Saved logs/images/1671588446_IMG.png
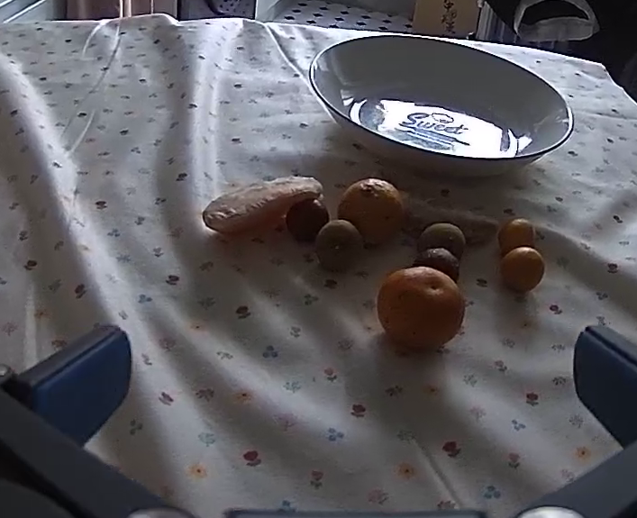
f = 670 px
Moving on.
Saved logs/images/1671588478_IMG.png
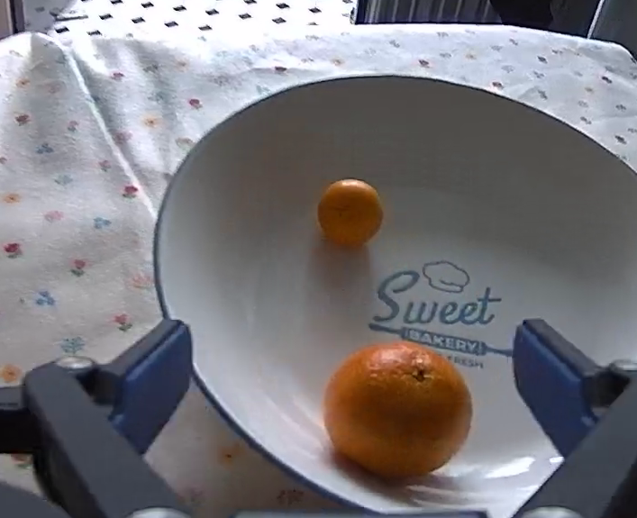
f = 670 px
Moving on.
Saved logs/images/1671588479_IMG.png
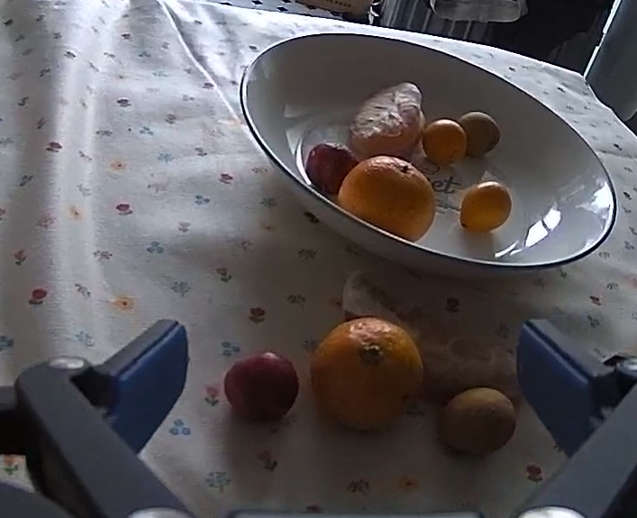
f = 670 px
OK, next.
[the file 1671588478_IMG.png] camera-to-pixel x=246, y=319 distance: 22.3 centimetres
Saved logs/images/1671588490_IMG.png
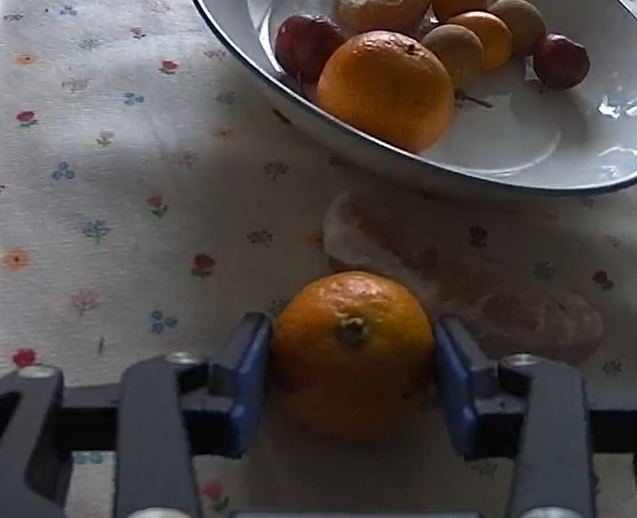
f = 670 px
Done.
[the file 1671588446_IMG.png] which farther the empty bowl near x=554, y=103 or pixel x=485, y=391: The empty bowl near x=554, y=103
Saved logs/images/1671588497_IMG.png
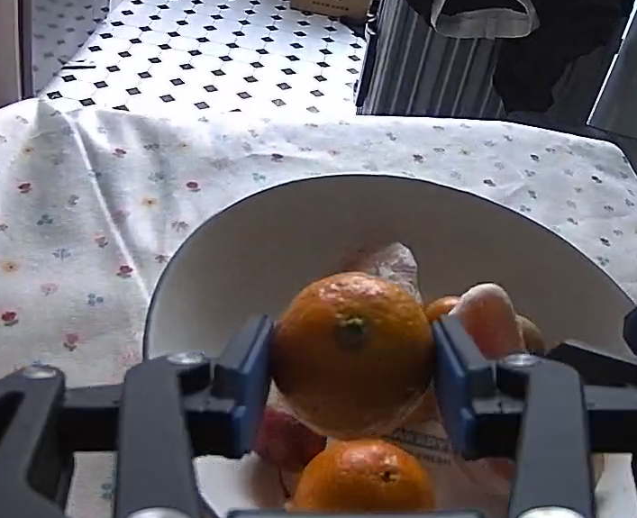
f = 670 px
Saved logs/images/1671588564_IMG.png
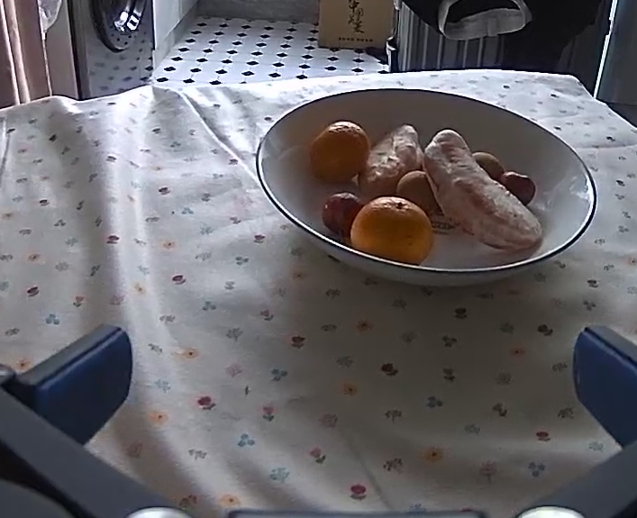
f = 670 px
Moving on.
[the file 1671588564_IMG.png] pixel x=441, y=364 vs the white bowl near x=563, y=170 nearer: Pixel x=441, y=364
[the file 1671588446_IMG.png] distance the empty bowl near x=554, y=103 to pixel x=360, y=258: 23.6 centimetres
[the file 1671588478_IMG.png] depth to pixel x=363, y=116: 28.0 centimetres
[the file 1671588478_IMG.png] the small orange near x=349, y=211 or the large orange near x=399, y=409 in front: The large orange
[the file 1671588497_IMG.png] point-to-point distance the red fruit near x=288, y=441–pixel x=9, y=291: 13.7 centimetres
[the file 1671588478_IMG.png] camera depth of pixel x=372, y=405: 18.0 centimetres
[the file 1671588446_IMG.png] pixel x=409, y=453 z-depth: 28.5 centimetres
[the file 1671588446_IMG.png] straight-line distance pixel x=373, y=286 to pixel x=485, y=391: 8.9 centimetres
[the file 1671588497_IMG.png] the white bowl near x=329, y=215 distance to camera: 29.4 centimetres
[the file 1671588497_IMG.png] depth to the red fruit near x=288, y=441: 21.1 centimetres
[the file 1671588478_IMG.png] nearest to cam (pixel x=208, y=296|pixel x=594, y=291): Pixel x=208, y=296
